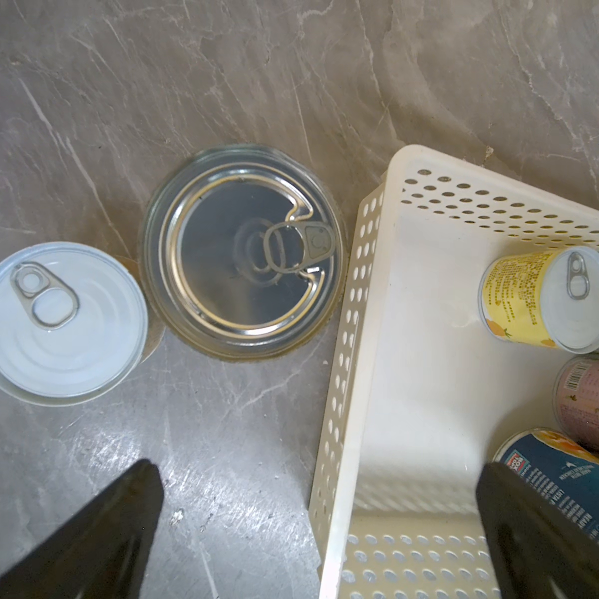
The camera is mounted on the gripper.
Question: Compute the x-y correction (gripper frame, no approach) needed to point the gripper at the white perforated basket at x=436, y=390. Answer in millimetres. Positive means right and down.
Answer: (105, 113)

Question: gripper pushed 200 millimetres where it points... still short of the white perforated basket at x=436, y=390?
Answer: no

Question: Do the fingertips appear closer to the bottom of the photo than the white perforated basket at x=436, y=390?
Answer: yes

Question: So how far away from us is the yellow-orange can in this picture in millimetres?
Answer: 245

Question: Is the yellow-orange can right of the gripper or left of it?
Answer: right

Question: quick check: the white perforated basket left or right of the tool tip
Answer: right

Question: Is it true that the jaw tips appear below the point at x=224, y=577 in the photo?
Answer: no

